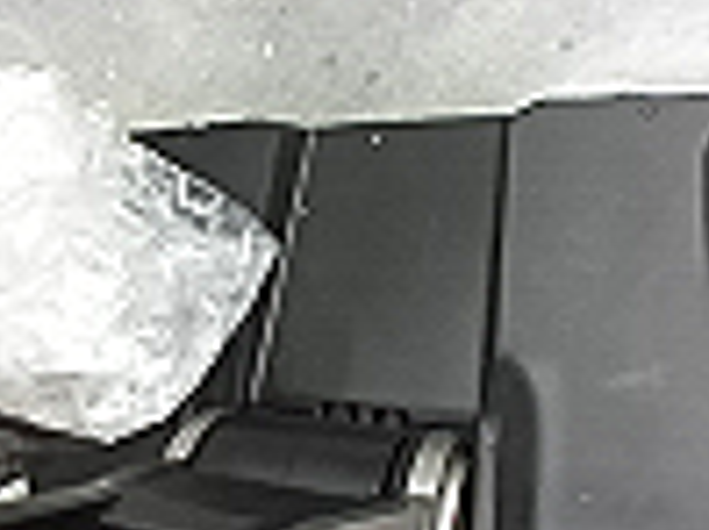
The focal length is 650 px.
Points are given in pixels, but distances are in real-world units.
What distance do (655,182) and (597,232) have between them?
4.7 cm

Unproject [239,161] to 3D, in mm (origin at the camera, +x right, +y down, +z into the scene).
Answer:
(-96, -88, 551)

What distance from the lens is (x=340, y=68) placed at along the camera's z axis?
2.698 ft

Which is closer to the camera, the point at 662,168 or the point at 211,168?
the point at 662,168

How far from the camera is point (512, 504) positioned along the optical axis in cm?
36.9

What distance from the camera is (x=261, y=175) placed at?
1.778 feet

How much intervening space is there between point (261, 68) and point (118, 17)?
280 mm

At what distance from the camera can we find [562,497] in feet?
1.200

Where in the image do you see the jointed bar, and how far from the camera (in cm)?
(304, 461), 36.7 cm

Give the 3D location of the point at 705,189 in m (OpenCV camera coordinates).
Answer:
(0.214, -0.046, 0.388)

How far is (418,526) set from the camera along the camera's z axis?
31.3cm

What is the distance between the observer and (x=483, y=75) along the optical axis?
29.86 inches

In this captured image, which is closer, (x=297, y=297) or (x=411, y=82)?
(x=297, y=297)

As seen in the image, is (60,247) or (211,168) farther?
(211,168)

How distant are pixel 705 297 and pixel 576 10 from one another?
47.2 centimetres

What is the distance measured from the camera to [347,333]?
48.7 centimetres

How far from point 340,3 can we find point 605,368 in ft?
2.065

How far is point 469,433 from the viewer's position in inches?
14.85
